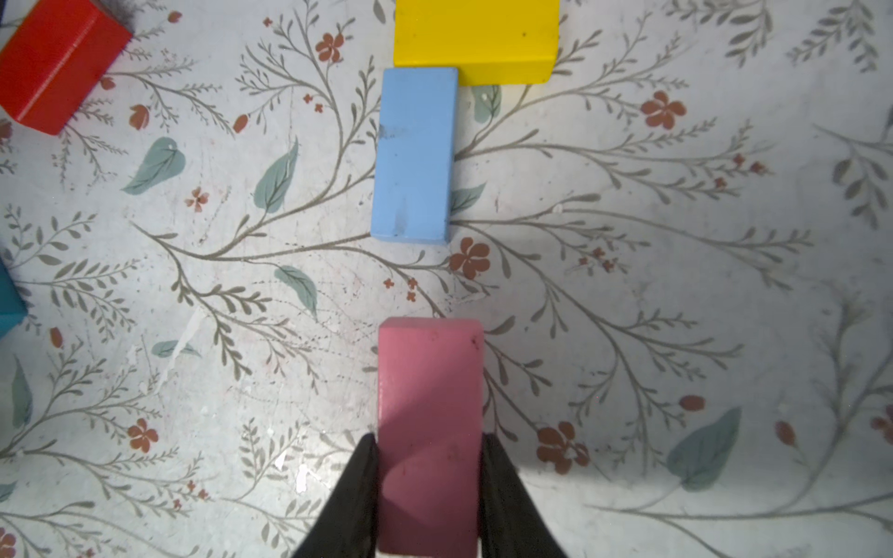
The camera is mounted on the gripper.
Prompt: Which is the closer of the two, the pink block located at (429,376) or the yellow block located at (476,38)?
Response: the pink block

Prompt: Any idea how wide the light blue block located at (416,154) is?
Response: The light blue block located at (416,154): about 2.9 cm.

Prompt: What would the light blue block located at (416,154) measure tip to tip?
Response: It measures roughly 6.2 cm.

